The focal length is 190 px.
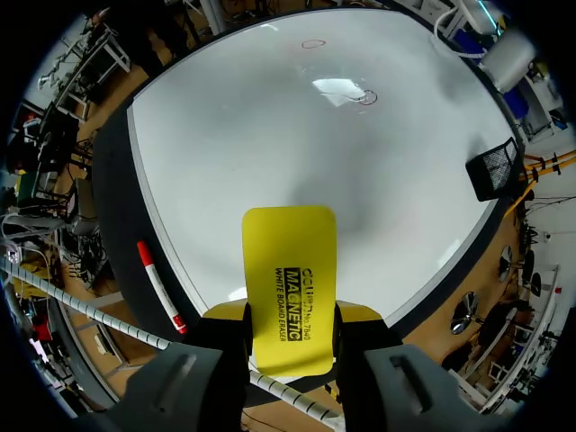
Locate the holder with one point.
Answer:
(495, 168)

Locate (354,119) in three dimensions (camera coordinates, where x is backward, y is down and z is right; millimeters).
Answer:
(-216, -133, 81)

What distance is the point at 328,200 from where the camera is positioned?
8.24 inches

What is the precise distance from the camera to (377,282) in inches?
7.94

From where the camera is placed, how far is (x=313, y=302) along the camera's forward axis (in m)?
0.086

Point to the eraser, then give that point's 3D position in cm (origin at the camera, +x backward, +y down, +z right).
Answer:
(290, 270), at (-8.7, 2.4, -0.1)

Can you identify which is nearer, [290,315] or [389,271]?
[290,315]

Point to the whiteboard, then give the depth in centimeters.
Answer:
[270,144], 21.5 centimeters

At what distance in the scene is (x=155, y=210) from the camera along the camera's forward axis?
21.3cm

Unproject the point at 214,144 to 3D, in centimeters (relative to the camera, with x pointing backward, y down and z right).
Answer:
(-21.7, -9.8, -10.1)

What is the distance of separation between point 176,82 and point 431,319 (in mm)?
591

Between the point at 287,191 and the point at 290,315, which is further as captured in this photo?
the point at 287,191

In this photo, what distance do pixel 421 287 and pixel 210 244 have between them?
0.910ft

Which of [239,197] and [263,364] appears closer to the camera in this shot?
[263,364]

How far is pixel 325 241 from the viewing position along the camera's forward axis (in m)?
0.089

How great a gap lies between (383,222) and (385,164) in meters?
0.074

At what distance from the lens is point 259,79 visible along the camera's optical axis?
0.224 meters

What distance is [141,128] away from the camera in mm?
225

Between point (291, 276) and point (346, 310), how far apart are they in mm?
33

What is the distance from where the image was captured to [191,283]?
20.6 cm

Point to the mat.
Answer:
(112, 198)

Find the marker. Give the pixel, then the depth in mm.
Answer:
(160, 286), 203 mm
